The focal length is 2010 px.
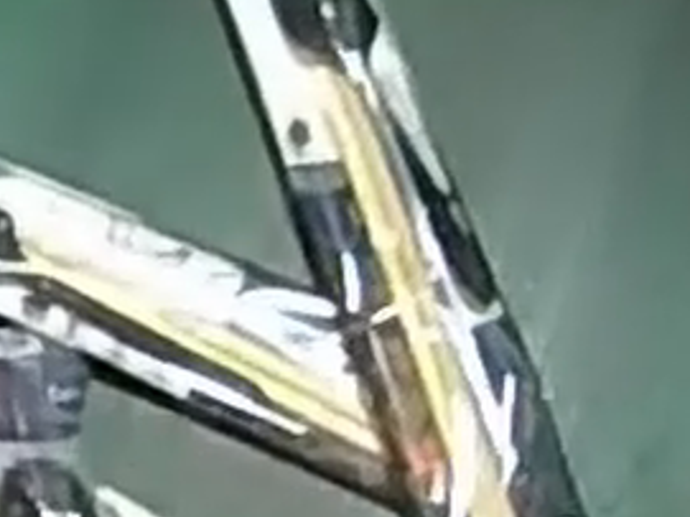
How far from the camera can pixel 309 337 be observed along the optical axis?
1.915 feet

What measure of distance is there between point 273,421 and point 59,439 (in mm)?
62

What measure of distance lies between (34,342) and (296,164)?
3.77 inches

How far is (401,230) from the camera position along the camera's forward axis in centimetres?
58.8

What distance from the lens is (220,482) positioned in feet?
1.874

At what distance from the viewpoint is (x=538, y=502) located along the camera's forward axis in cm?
57.8

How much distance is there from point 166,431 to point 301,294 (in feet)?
0.188

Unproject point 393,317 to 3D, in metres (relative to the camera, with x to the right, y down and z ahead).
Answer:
(0.014, 0.017, 0.583)

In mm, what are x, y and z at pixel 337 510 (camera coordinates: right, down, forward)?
(-2, 72, 574)

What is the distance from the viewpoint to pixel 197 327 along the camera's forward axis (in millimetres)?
583

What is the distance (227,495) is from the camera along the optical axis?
0.571 metres

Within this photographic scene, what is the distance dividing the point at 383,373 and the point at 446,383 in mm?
19

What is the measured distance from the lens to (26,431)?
563 millimetres

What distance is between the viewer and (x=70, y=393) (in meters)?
0.568

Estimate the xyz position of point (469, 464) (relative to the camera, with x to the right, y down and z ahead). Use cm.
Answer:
(3.5, 5.9, 57.1)

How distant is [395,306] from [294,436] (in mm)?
48

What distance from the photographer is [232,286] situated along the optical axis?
587mm
